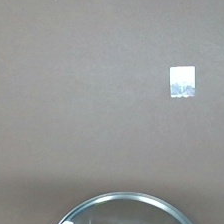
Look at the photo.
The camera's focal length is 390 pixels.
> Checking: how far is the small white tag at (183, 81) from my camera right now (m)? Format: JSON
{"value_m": 0.392}
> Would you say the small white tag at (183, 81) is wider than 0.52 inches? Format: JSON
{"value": true}
